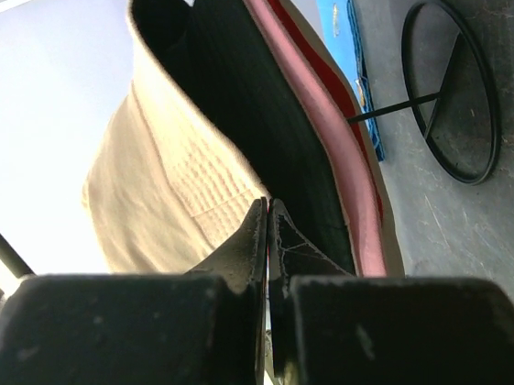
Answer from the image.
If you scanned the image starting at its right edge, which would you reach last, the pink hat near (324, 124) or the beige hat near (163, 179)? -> the beige hat
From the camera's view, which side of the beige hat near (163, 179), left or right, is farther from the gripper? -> left
